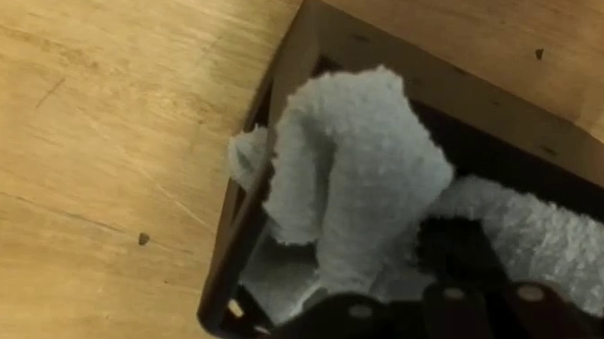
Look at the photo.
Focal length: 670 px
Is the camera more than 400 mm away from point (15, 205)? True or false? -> false
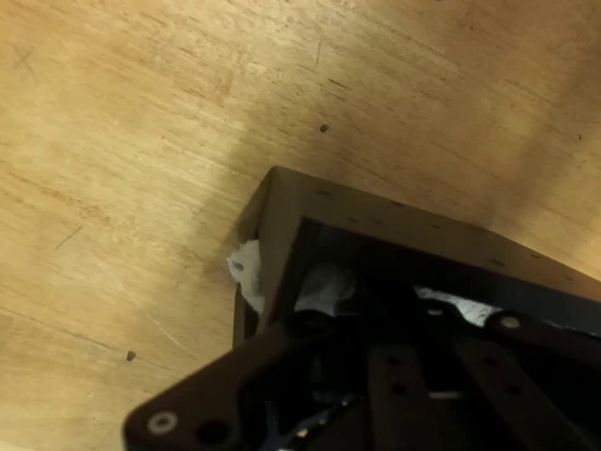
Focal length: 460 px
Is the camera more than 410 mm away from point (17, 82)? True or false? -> false
